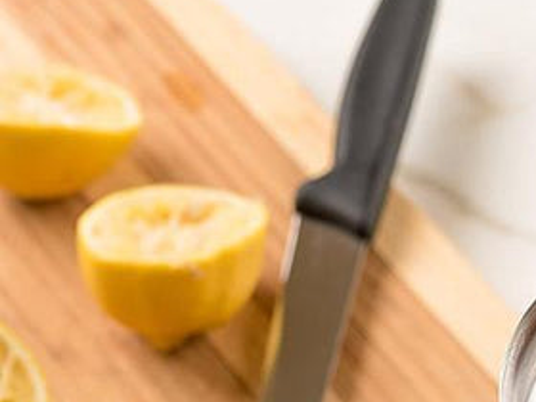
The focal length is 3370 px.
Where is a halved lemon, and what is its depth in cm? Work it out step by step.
Position in the image: (173, 257)
Edges: (81, 265), (261, 251)
Apparent size = sqrt((261 - 81)^2 + (265 - 251)^2) = 181 px
Actual size ≈ 5.8 cm
Distance from the camera = focal length * actual size / apparent size = 3370 * 5.8 / 181 = 108.0 cm
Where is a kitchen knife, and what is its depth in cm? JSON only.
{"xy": [335, 244], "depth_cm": 111.2}
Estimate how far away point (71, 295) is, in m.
1.124
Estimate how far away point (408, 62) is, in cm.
116.9
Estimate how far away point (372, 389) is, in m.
1.081
